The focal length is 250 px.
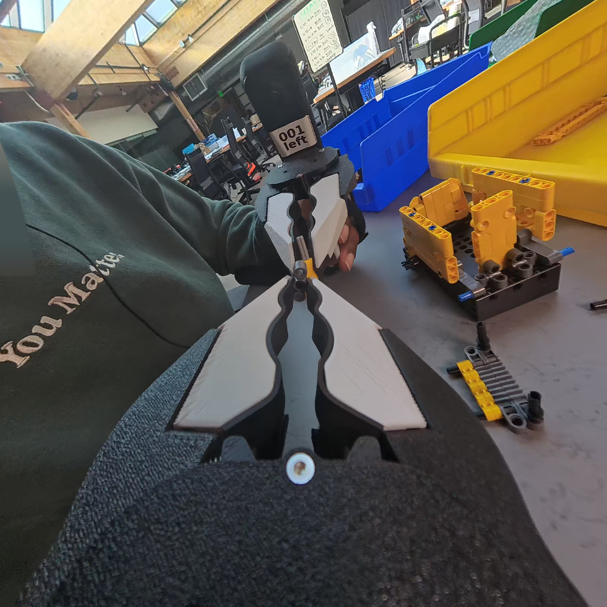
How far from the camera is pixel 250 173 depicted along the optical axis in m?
4.592

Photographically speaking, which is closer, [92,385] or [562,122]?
[92,385]

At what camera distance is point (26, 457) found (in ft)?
0.510

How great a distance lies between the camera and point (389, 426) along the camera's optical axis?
63mm

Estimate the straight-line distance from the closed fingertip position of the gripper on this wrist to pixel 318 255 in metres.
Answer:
0.024

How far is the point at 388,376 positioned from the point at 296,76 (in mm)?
236

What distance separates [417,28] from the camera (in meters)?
3.749

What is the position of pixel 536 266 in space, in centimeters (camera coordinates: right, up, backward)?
(16.1, 2.5, -17.6)

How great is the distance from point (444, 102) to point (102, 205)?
0.396m

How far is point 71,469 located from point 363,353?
216mm

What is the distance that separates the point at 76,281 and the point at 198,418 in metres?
0.214

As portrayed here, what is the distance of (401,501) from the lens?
47mm

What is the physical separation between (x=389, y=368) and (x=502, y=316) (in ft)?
0.534

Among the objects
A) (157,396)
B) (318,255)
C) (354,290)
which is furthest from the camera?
(354,290)

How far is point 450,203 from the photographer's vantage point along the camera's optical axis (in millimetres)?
227

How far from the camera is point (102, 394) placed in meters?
0.196

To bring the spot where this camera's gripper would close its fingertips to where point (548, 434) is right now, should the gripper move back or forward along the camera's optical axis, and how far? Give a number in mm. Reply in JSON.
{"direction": "back", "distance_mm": 19}

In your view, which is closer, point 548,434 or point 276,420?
point 276,420

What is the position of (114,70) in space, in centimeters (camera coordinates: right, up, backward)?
(-369.9, 455.8, -497.9)

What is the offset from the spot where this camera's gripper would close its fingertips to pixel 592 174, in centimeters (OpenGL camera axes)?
(19.7, 7.4, -2.1)

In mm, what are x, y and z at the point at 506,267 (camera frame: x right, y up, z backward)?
(147, 26, -185)

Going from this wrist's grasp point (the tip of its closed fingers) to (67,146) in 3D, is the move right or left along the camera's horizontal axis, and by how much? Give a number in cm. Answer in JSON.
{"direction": "left", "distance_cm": 24.9}

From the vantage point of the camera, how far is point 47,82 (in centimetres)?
398.5

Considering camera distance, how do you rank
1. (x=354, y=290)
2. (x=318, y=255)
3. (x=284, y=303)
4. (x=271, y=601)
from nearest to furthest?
(x=271, y=601) → (x=284, y=303) → (x=318, y=255) → (x=354, y=290)

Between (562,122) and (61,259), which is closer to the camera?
(61,259)

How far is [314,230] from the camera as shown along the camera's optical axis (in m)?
0.175

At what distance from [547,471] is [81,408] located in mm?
285
